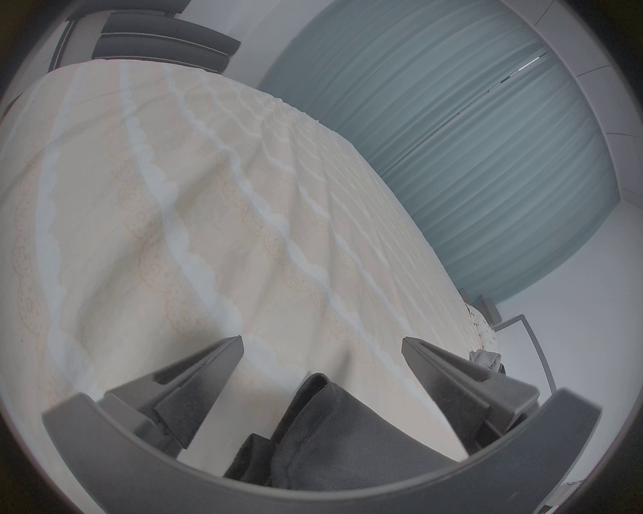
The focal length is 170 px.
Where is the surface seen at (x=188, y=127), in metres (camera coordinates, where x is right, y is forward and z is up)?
(-0.138, 0.128, 0.136)

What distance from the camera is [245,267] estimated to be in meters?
0.108

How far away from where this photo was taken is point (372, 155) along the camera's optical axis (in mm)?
1315

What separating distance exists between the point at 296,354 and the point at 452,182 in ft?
5.323

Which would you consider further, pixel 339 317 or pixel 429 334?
pixel 429 334

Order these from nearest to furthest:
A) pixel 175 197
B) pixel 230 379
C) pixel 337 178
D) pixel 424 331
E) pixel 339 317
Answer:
pixel 230 379 < pixel 175 197 < pixel 339 317 < pixel 424 331 < pixel 337 178

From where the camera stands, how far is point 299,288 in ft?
0.426

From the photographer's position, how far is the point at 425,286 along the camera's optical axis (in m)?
0.411

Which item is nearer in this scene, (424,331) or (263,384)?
(263,384)

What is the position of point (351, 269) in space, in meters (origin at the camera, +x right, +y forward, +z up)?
(0.035, 0.196, -0.014)

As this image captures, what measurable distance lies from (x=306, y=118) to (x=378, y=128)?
0.983 metres

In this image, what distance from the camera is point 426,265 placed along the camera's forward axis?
568 mm

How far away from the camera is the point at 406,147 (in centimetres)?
117.4

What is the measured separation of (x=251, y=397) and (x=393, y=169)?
159.1cm

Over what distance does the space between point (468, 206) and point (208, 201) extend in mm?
1701

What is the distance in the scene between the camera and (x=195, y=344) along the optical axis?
0.067 metres

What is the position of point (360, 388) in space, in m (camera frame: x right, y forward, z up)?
(0.032, 0.118, -0.105)

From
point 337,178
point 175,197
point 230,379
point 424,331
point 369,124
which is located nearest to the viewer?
point 230,379

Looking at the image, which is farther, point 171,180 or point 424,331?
point 424,331

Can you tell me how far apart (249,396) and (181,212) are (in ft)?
0.372

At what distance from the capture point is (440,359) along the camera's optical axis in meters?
0.061

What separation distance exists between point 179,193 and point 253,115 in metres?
0.266

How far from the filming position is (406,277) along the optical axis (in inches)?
12.88
